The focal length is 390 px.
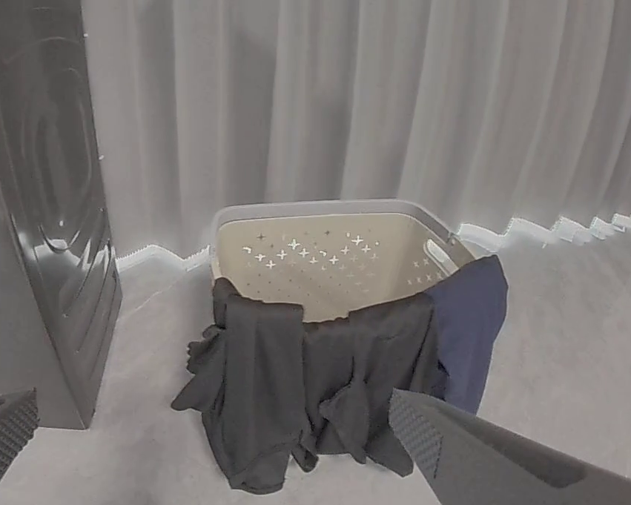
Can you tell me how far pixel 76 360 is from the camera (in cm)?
52.7

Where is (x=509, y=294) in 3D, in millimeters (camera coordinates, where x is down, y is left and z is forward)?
(126, -554, 1096)

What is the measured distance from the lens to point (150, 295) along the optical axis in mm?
911

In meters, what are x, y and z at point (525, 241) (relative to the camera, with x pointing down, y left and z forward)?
(-0.024, -0.753, 1.363)

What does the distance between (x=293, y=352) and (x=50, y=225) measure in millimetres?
356

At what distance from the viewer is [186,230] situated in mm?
977

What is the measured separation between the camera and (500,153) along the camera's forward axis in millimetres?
1171

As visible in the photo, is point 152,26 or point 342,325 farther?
point 152,26

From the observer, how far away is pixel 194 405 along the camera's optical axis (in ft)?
1.61

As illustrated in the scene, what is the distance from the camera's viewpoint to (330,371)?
48.6 centimetres

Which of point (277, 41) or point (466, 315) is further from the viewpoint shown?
point (277, 41)

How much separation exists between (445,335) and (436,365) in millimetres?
45

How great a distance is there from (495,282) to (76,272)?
1.999 feet

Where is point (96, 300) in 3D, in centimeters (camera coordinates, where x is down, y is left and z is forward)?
(10.1, 40.1, 64.6)

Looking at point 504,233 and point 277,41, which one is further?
point 504,233

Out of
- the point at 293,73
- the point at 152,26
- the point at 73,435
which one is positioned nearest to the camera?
the point at 73,435

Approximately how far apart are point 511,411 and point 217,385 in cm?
63.1

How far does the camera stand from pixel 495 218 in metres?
1.29

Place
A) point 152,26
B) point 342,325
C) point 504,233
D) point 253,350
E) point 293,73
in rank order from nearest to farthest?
point 253,350, point 342,325, point 152,26, point 293,73, point 504,233

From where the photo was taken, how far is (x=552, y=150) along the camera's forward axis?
121.5cm

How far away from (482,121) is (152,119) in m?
0.87

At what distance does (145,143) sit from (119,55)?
23.3 centimetres

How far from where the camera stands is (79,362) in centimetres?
54.1
